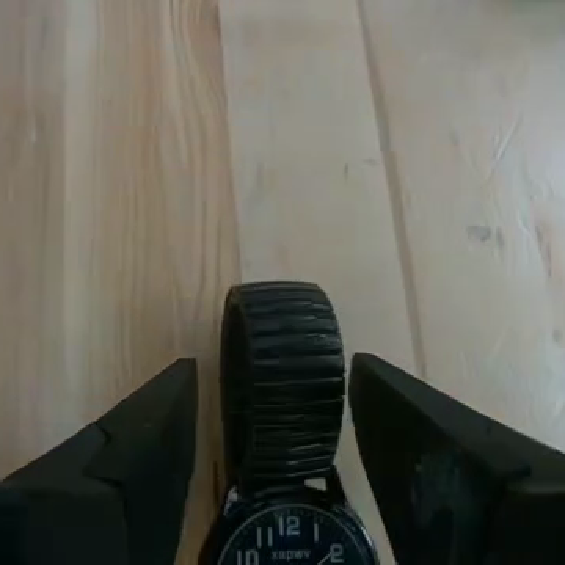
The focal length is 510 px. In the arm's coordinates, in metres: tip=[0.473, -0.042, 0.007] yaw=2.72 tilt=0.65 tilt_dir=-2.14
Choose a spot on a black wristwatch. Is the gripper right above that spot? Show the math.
Black wristwatch: pixel (280, 377)
Spot straight below the gripper: (279, 376)
Error right in the picture: about -0.002 m
Error up in the picture: about -0.002 m
Picture right, in the arm's axes = (cos(yaw), sin(yaw)) = (cos(2.72), sin(2.72)) = (-0.912, 0.409)
Picture up, in the arm's axes = (-sin(yaw), cos(yaw)) = (-0.409, -0.912)
Move = error right * picture right + error up * picture up = -0.002 * (-0.912, 0.409) + (-0.002) * (-0.409, -0.912) = (0.003, 0.001) m
Goal = tip + move = (0.473, -0.042) + (0.003, 0.001) = (0.476, -0.041) m
Distance to move = sqrt(0.003^2 + 0.001^2) = 0.003 m
Lined up (within 0.02 m)? 0.003 < 0.02, so yes
